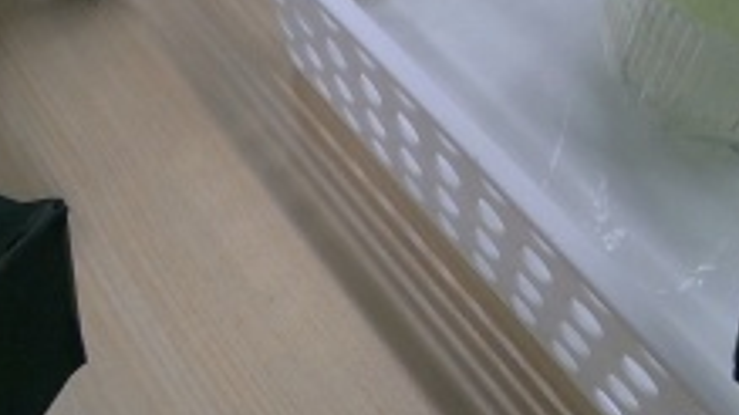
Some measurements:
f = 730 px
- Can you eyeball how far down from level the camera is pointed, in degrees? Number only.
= 64
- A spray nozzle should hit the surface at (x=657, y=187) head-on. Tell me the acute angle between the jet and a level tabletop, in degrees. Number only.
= 89
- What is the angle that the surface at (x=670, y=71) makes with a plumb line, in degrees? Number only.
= 4
